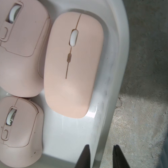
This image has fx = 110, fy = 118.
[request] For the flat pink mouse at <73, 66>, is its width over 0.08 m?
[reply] no
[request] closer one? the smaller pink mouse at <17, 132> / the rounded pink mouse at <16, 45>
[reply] rounded pink mouse
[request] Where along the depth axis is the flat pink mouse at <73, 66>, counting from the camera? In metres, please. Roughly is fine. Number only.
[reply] 0.11
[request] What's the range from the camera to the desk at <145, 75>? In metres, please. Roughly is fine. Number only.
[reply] 0.13
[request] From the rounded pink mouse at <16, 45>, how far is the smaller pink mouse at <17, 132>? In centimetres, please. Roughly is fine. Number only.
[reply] 10
